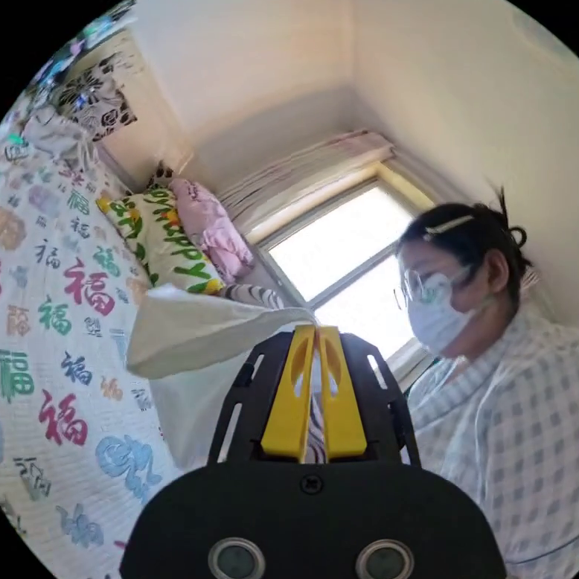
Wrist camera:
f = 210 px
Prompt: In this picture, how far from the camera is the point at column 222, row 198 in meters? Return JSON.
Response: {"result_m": 1.79}

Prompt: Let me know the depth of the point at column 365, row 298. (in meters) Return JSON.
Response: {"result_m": 1.62}

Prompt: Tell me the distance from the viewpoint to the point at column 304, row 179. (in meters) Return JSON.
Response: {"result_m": 1.85}

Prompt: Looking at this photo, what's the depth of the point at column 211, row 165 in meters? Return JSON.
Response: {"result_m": 1.81}

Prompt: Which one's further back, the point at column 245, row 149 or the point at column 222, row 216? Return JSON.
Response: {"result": "point at column 245, row 149"}

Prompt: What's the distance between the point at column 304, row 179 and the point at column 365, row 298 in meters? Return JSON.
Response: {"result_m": 1.23}

